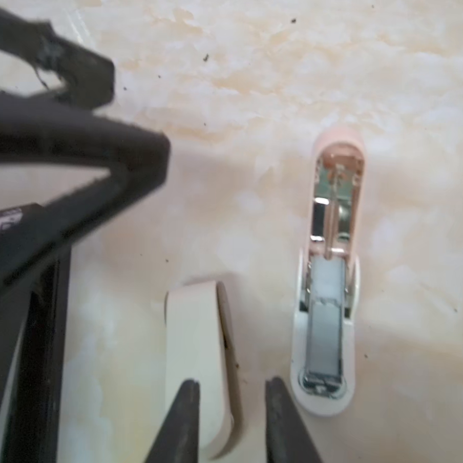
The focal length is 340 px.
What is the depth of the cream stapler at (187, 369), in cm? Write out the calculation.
True size: about 2.3 cm
Edges: (165, 372), (226, 366)
Apparent size = sqrt((226 - 165)^2 + (372 - 366)^2) = 61 px
Distance from the camera = focal length * true size / apparent size = 340 * 2.3 / 61 = 12.8 cm
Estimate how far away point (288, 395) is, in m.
0.08
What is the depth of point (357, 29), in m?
0.28
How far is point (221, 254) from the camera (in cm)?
19.2
